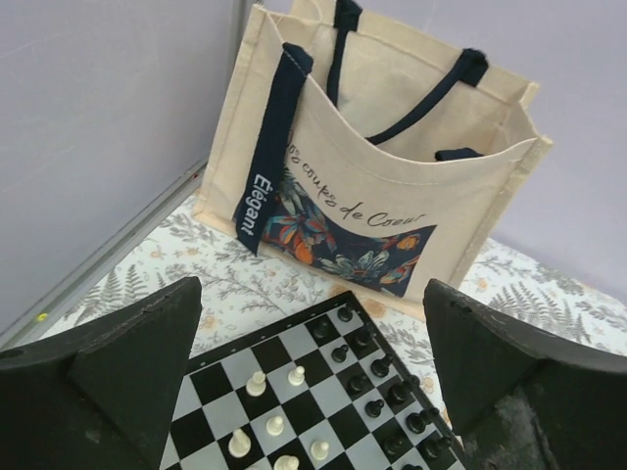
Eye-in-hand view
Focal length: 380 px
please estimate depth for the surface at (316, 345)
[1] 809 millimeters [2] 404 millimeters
[2] 404 millimeters
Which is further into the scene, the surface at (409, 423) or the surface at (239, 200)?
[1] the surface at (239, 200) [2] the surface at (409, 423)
[1] the surface at (239, 200)
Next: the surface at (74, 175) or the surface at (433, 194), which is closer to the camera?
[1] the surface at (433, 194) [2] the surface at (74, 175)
[1] the surface at (433, 194)
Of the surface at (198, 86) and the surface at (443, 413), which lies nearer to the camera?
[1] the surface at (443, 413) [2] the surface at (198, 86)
[1] the surface at (443, 413)
